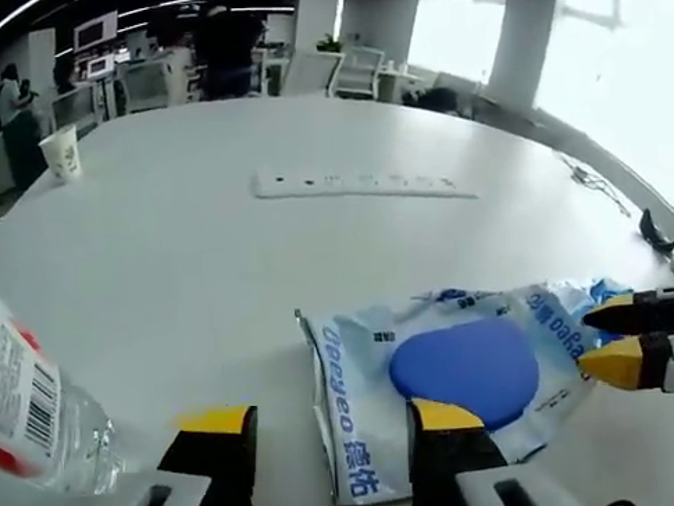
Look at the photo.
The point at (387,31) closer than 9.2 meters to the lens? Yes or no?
yes
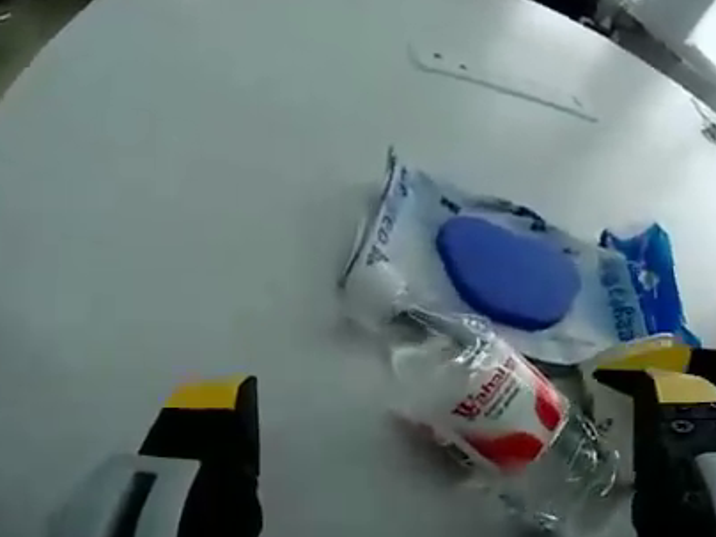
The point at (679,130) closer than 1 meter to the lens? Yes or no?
yes
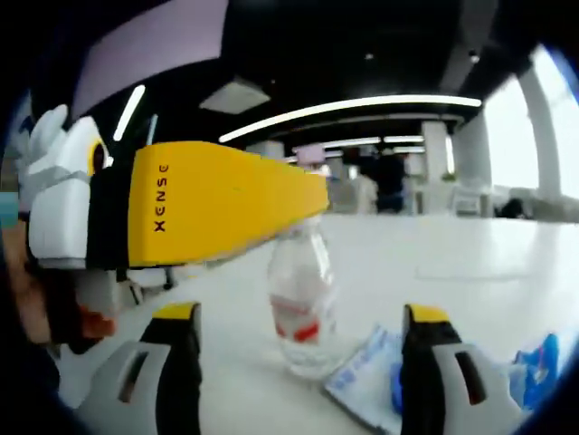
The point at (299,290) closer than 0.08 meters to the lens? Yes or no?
no
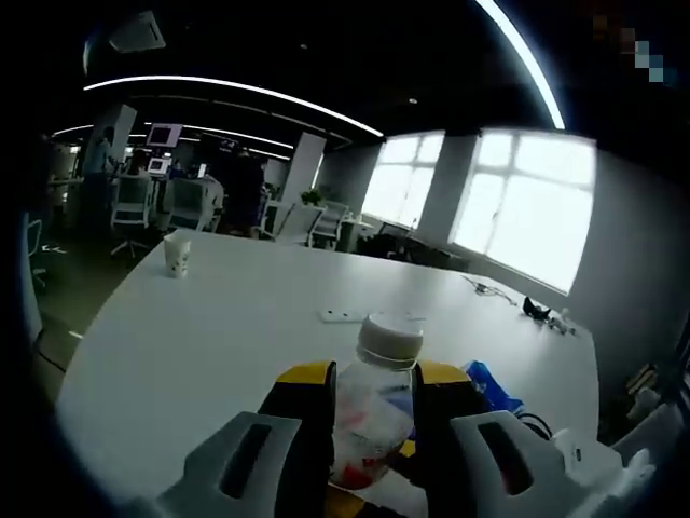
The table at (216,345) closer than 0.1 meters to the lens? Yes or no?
no
